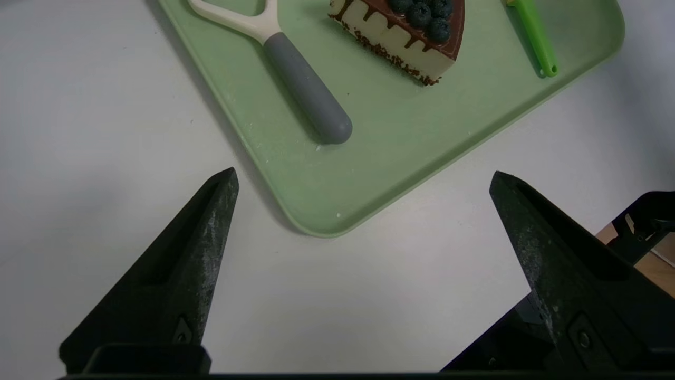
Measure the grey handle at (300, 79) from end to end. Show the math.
Actual size: about 8.7 cm
Edge pixels: (269, 37), (345, 141)
Size in pixels = sqrt((345 - 269)^2 + (141 - 37)^2) = 129 px
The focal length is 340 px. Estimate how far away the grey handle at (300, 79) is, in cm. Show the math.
Distance = focal length * actual size / size in pixels = 340 * 8.7 / 129 = 22.9 cm
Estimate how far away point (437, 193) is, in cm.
27.8
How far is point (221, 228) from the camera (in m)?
0.105
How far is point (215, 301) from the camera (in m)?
0.227
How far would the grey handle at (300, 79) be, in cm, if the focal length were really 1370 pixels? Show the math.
Distance = focal length * actual size / size in pixels = 1370 * 8.7 / 129 = 92.4 cm
